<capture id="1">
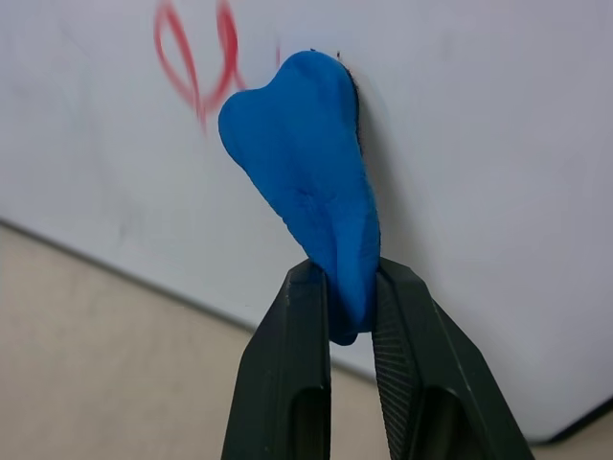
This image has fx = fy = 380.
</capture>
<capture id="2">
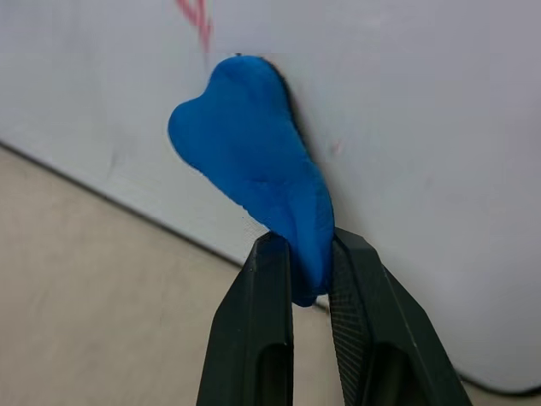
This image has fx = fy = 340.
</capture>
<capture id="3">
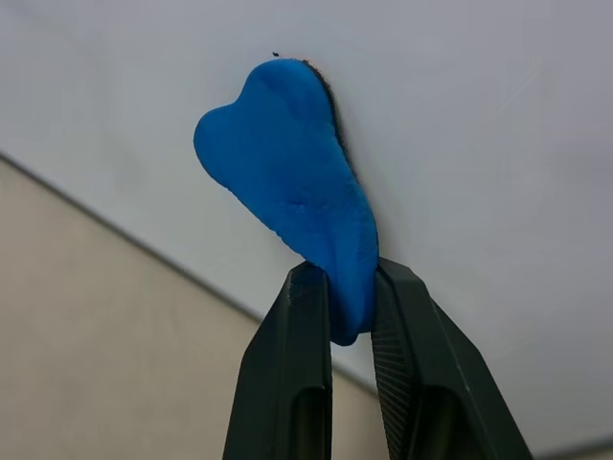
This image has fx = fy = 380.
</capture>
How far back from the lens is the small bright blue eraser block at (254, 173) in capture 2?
9.6 cm
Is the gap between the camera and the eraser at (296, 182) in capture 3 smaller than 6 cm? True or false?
False
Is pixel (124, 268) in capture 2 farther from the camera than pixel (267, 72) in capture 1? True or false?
True
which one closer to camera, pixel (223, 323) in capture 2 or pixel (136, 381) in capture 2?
Pixel (223, 323) in capture 2
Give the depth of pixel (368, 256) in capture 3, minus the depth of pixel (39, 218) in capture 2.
-10.5 cm
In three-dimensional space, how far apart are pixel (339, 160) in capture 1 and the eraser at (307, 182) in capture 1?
1.0 cm
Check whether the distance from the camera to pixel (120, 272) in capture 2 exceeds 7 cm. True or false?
True
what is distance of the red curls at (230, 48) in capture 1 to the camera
12.3 cm
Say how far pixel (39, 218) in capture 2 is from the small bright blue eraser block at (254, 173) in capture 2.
16.1 cm
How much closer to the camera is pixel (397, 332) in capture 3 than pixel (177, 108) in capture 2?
3.7 cm
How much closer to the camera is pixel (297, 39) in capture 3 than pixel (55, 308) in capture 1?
10.5 cm
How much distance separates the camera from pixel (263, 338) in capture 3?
6.9 cm
